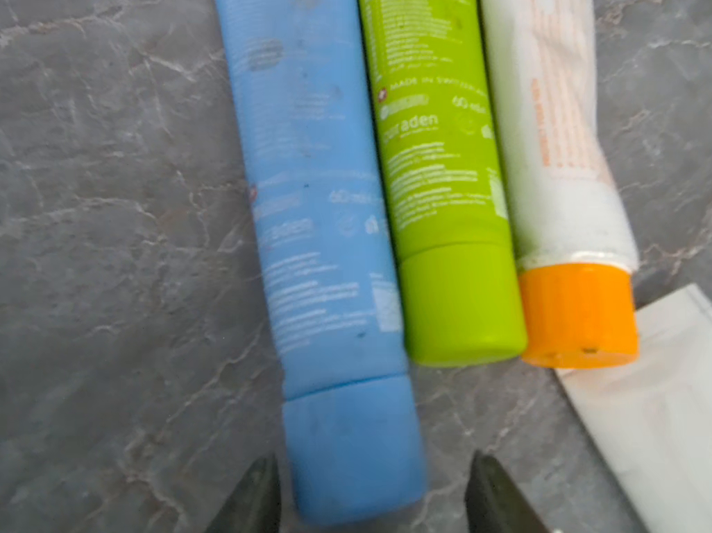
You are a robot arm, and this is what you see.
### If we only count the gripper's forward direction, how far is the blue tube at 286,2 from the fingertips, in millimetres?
91 millimetres.

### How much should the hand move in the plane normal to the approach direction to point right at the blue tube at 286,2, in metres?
Left 0.026 metres, up 0.077 metres.

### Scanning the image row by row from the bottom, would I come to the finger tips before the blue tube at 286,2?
Yes.

